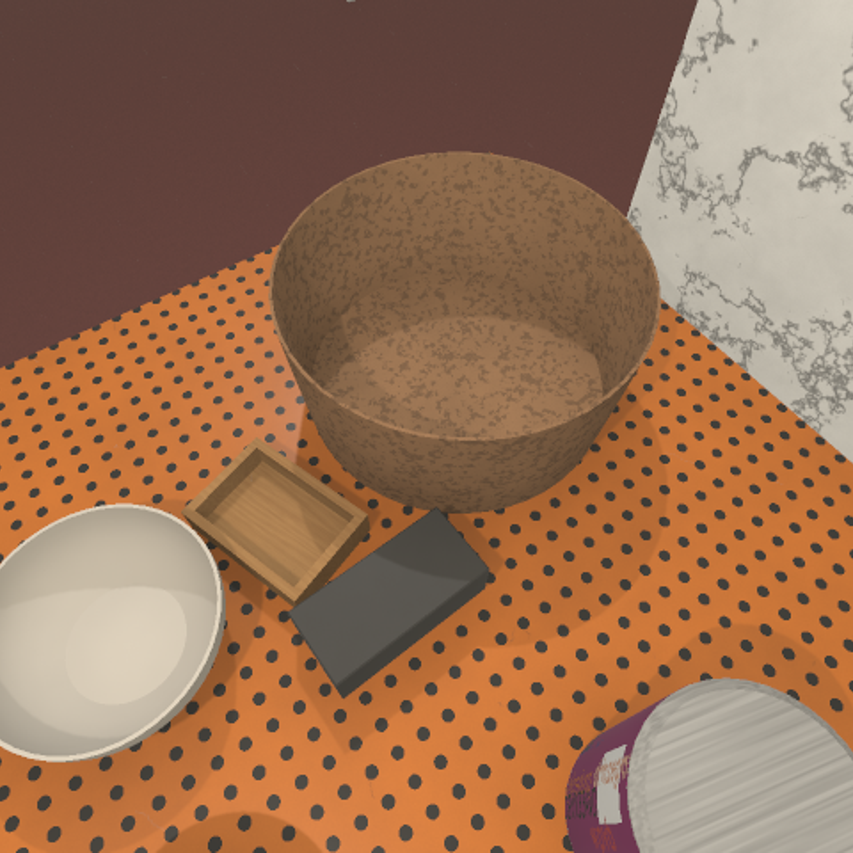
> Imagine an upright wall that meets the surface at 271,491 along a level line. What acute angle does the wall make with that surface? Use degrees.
90°
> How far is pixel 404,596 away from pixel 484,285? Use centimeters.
22.9 centimetres
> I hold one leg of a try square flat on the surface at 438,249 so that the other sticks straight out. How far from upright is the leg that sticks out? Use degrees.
85°
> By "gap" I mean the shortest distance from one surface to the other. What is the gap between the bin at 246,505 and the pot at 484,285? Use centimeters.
1.7 centimetres
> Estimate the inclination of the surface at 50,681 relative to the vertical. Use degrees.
56°
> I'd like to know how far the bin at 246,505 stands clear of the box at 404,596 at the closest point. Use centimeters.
0.6 centimetres
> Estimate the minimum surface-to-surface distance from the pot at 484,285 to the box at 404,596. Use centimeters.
0.8 centimetres
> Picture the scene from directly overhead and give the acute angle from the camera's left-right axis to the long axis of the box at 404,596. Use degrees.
38°
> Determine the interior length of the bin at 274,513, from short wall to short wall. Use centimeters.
6.9 centimetres
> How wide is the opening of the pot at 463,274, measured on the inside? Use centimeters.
19.1 centimetres
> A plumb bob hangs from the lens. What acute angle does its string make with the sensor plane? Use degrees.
58°
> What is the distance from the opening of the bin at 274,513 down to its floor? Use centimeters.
1.5 centimetres
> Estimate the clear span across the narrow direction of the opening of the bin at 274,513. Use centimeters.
4.6 centimetres
